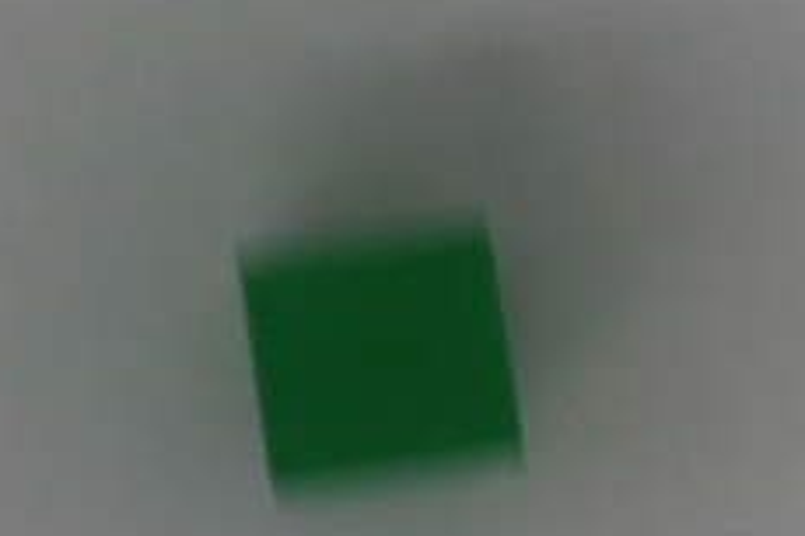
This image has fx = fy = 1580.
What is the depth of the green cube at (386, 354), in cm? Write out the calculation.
Real size ≈ 4.8 cm
Endpoints: (252, 376), (504, 335)
Apparent size = √((504 − 252)² + (376 − 335)²) = 255 px
Depth = focal length × real size / apparent size = 1580 × 4.8 / 255 = 29.7 cm
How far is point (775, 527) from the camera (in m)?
0.340
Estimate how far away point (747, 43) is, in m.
0.350
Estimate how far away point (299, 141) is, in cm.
35.0
